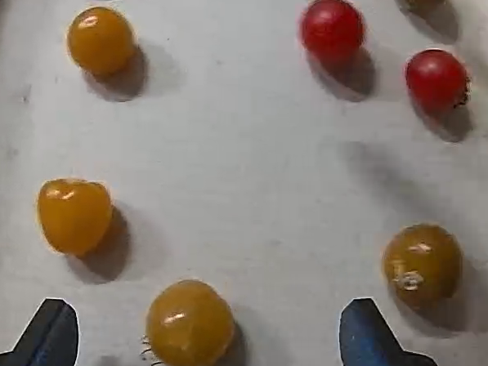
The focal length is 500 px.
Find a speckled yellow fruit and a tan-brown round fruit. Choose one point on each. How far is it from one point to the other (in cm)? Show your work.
Speckled yellow fruit: at (187, 324), depth ≈ 12.0 cm
Tan-brown round fruit: at (423, 258), depth ≈ 12.1 cm
Gap across the image ≈ 6.3 cm
Depth gap = 12.1 - 12.0 = 0.1 cm
Distance = sqrt(gap across the image^2 + depth gap^2) = sqrt(6.3^2 + 0.1^2) = 6.3 cm
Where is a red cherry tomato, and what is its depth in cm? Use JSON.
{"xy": [437, 77], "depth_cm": 14.1}
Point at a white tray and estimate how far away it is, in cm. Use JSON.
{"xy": [255, 176], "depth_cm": 14.9}
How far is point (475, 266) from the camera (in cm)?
13.9
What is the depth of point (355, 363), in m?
0.107
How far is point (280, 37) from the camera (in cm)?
16.5
